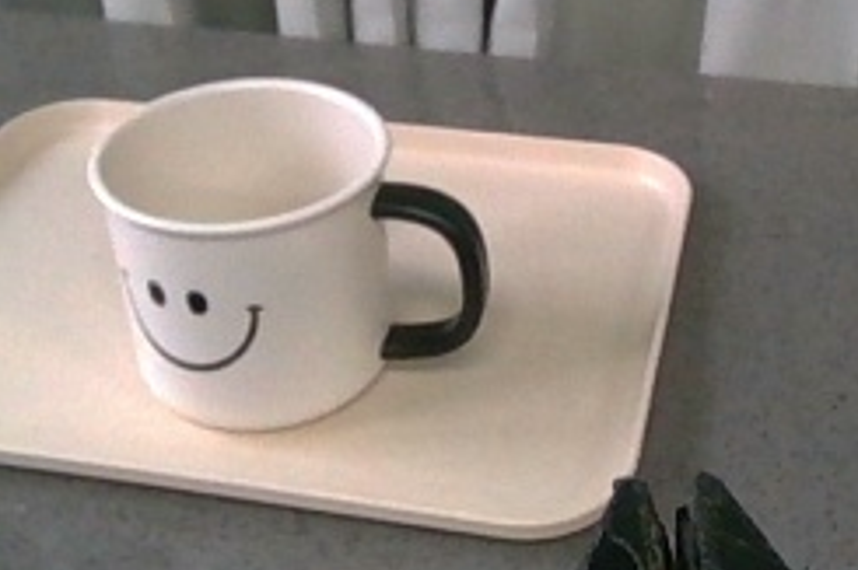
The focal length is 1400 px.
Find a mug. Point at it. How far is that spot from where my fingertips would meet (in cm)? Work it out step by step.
Where the fingertips would meet: at (667, 518), depth ≈ 10.0 cm
Mug: at (243, 190), depth ≈ 49.9 cm
Forward = object depth - fingertip depth = 49.9 - 10.0 = 39.9 cm
Right of the fingertips ≈ -12.0 cm
Down from the fingertips ≈ -2.8 cm
Distance = √(forward² + right² + down²) = √(39.9² + (-12.0)² + (-2.8)²) = 41.8 cm
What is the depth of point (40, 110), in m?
0.635
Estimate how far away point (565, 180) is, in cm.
60.3
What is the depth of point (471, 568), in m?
0.416
